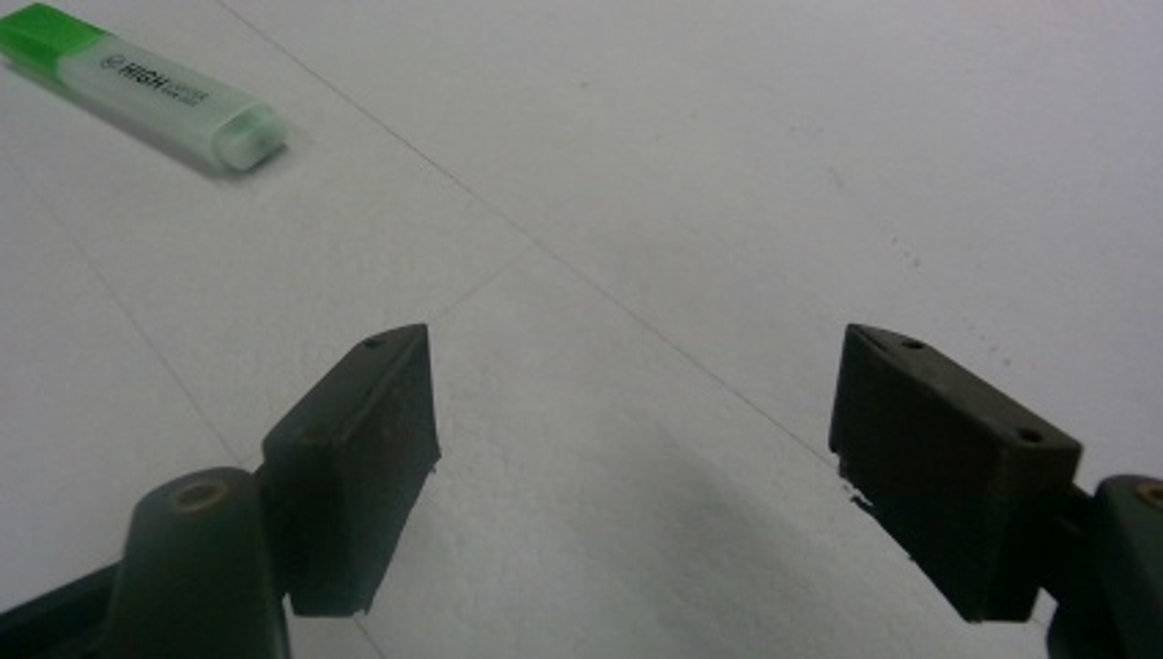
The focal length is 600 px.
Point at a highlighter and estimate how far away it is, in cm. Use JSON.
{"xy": [160, 97], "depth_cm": 18.1}
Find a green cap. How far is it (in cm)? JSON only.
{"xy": [45, 34], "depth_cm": 19.9}
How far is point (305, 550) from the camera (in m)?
0.067
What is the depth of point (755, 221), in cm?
17.7
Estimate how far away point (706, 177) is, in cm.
18.7
